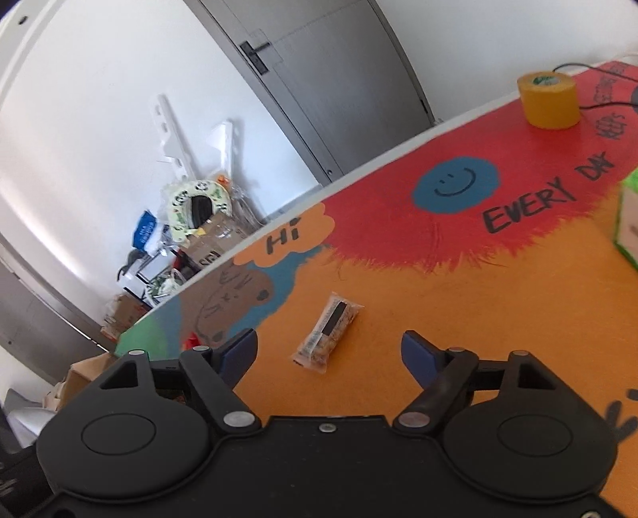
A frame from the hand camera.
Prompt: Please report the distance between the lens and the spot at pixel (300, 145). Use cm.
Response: 166.7 cm

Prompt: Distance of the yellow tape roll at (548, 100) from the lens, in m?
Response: 0.217 m

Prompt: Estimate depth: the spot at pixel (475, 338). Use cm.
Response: 16.7 cm

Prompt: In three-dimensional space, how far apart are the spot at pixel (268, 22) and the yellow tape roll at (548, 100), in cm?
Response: 156.7 cm

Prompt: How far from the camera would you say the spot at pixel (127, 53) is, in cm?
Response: 108.1 cm

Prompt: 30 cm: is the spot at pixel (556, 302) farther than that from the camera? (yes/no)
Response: no

